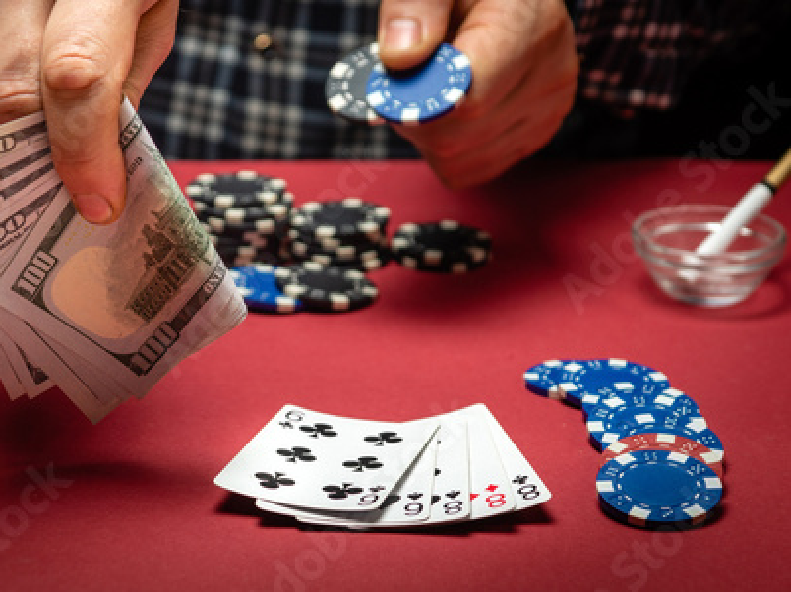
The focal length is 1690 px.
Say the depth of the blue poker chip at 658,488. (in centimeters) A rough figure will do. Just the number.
53
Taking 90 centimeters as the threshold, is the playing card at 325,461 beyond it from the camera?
No.
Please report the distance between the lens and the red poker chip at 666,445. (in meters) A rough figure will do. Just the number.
0.56
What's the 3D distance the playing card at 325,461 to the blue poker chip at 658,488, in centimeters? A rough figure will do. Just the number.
11
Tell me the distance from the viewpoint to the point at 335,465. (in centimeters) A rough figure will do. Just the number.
55
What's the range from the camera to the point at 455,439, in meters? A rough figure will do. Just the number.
0.56
